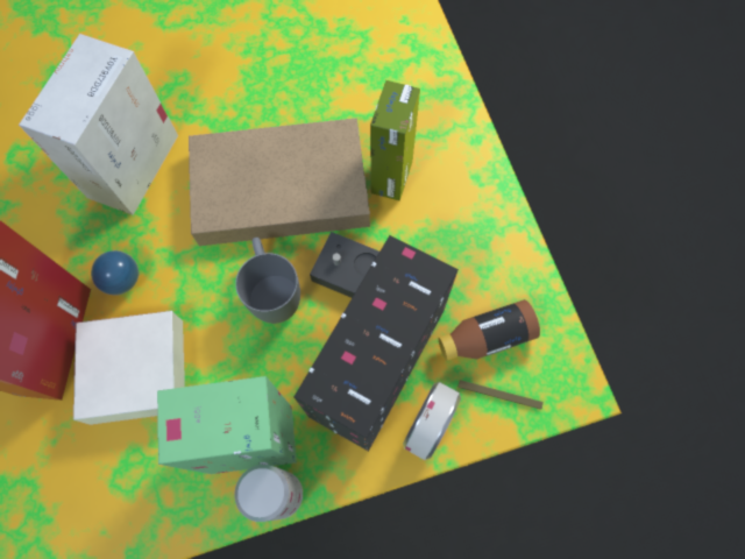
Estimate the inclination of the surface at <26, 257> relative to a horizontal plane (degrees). About 90°.
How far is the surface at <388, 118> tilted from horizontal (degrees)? About 0°.
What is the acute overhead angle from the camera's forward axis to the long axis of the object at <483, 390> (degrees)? About 74°.
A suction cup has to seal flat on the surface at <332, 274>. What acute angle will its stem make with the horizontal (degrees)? About 90°.
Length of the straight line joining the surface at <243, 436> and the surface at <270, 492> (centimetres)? About 8 cm.
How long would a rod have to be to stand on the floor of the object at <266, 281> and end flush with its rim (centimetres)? About 7 cm.
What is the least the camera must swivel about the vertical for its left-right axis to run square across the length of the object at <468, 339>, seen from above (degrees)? About 72°.
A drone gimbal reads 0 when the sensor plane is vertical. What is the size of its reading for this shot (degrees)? About 70°.
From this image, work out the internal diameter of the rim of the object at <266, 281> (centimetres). About 7 cm.
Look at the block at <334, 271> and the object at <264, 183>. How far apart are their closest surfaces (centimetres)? About 1 cm.
